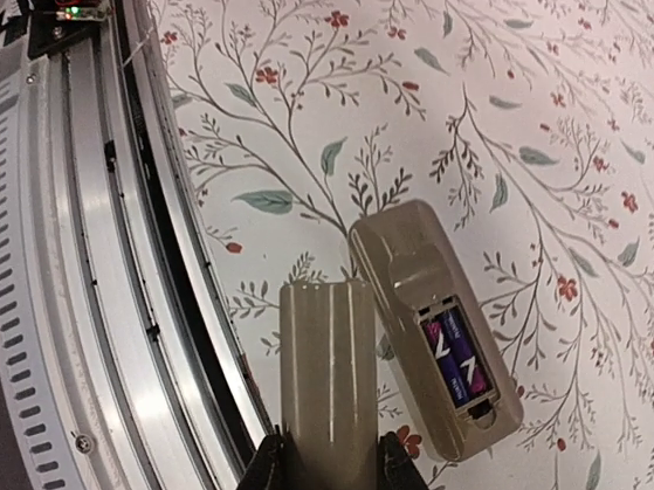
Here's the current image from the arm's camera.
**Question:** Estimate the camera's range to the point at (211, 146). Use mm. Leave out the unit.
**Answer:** 229

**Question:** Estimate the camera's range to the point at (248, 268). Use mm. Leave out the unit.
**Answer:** 207

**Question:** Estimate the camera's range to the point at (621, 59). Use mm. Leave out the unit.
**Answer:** 281

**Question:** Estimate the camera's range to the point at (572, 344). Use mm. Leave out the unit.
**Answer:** 198

